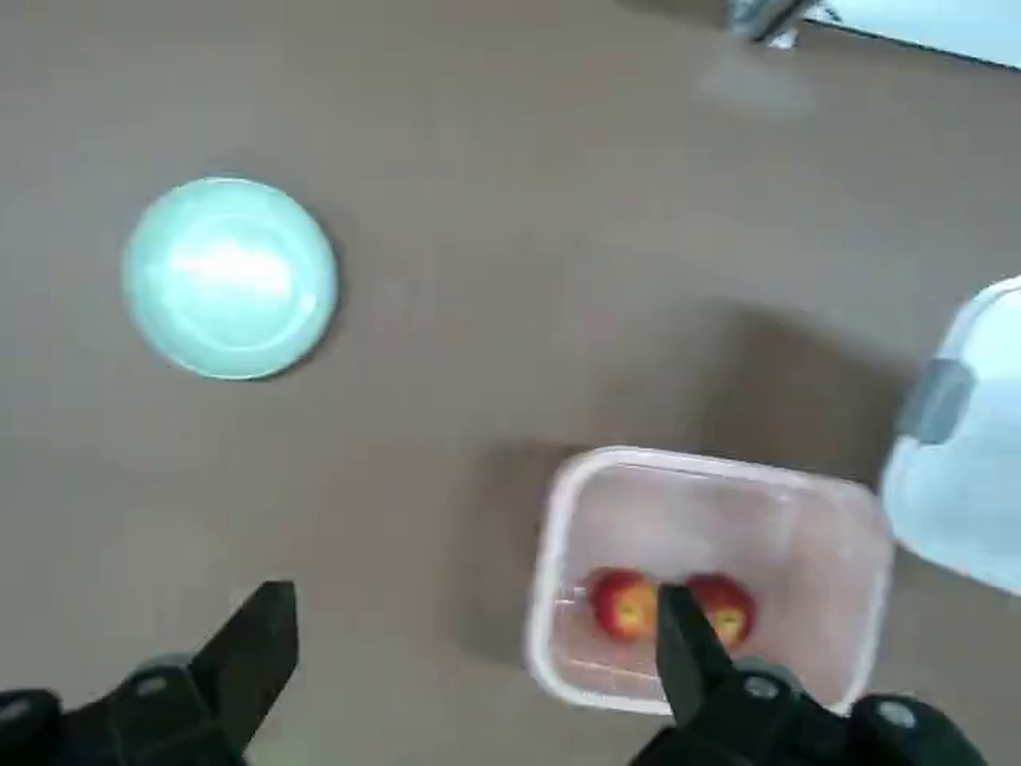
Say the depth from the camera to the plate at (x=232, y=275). The camera is 625 millimetres from the plate at (x=232, y=275).
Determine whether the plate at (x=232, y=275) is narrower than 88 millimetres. no
